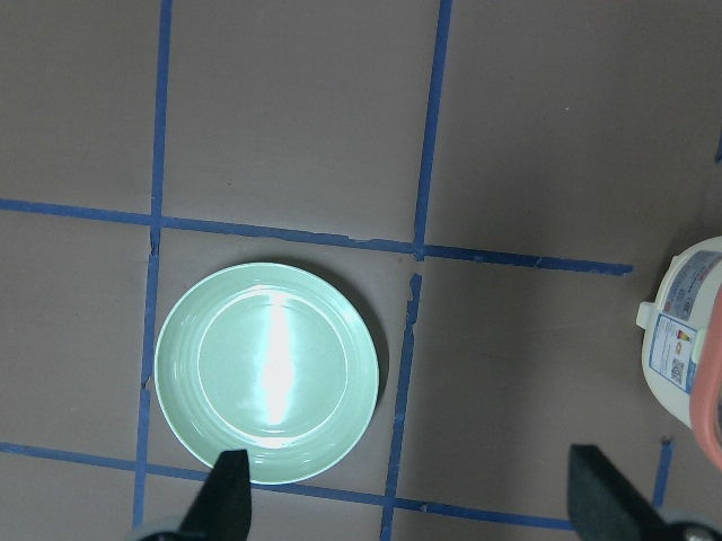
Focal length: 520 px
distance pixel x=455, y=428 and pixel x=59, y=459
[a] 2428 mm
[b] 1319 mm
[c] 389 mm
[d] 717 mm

[c]

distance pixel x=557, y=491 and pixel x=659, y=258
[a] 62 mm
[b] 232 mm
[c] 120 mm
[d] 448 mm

[b]

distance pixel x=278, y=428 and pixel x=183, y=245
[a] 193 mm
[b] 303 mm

[a]

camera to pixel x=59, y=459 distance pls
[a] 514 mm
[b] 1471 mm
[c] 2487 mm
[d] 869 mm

[a]

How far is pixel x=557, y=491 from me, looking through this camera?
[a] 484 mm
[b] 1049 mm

[a]

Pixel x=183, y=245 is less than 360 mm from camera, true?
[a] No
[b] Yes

[a]

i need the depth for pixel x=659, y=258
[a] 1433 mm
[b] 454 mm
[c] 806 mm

[b]

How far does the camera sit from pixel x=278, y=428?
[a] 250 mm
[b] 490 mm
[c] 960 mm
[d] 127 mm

[b]

